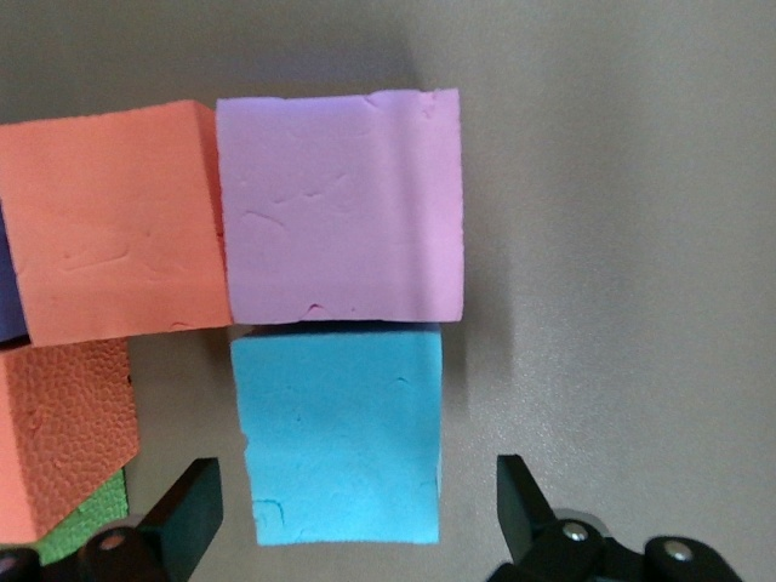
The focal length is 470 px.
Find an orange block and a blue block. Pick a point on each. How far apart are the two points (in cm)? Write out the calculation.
Orange block: at (112, 197), depth ≈ 12.6 cm
Blue block: at (341, 400), depth ≈ 13.0 cm
Offset in the image plane ≈ 8.3 cm
Depth offset = 13.0 − 12.6 = 0.4 cm
Straight-line distance = √(offset in the image plane² + depth offset²) = √(8.3² + 0.4²) = 8.3 cm
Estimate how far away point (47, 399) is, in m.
0.150
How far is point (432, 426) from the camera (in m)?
0.130
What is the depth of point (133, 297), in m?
0.129
